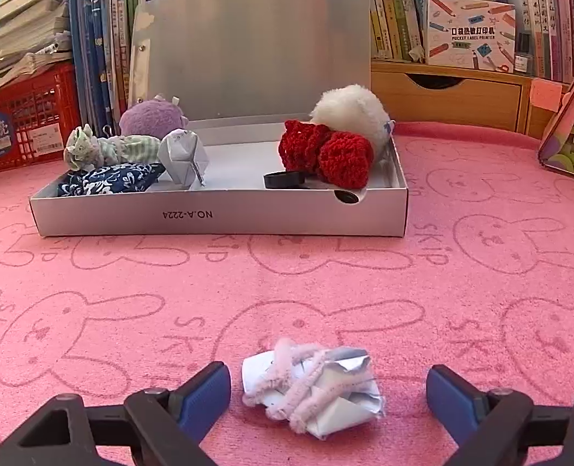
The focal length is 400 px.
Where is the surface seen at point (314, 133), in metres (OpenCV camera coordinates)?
(0.021, -0.082, 0.330)

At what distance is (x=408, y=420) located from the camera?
0.14 meters

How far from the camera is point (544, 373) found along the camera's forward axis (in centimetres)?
14.9

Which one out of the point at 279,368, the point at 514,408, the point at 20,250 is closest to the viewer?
the point at 514,408

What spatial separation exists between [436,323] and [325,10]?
406 millimetres

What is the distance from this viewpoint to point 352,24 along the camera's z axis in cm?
43.5

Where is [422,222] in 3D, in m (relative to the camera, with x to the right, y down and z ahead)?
(0.097, -0.008, 0.280)

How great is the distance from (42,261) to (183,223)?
4.69 inches

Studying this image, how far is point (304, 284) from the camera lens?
22.4 cm

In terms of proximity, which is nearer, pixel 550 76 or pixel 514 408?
pixel 514 408

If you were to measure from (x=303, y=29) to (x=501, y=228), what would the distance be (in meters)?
0.34

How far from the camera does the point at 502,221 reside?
10.85 inches

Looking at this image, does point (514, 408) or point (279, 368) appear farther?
point (279, 368)

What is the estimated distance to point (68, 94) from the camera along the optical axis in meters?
0.50

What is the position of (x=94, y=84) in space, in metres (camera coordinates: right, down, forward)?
(-0.280, -0.216, 0.512)

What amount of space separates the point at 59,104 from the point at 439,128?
0.52 metres

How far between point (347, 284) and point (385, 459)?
0.11 metres

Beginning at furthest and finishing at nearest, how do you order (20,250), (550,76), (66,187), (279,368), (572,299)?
(550,76)
(66,187)
(20,250)
(572,299)
(279,368)

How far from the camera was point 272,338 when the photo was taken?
0.19 meters

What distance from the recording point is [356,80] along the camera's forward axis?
44.6cm

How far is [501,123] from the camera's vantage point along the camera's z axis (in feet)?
1.52

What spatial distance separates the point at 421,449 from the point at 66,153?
0.36m

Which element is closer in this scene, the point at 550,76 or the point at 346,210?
the point at 346,210
